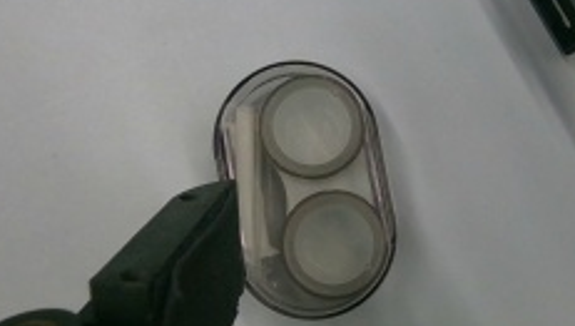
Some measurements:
Prompt: What distance is point 255,170 from the camera at? Answer in a sentence.
Response: Relative to the camera, point 255,170 sits at a depth of 13.5 cm.

Prompt: Work out how far point 180,53 is from point 180,90. Answer in a sentence.
Response: Measured in 3D, the distance from point 180,53 to point 180,90 is 1.1 cm.

Prompt: How far away does point 180,90 sit from the point where this was shot? Answer in a sentence.
Response: The picture puts point 180,90 at a depth of 15.7 cm.

Prompt: Report the depth value at point 421,155. Answer in a sentence.
Response: In camera coordinates, point 421,155 has a depth of 14.9 cm.

Prompt: camera to point 322,207 distance pls
Answer in a sentence.
Response: Point 322,207 lies at roughly 13.1 cm from the camera.

Prompt: If I'm looking through this camera, how far away is point 180,53? Answer in a sentence.
Response: Looking through the camera, point 180,53 is about 15.8 cm away.

Prompt: Report the depth value at point 484,279. Answer in a sentence.
Response: Point 484,279 is at a depth of 14.3 cm.

Prompt: does point 232,6 sit further than 20 cm away from the lens
Response: no

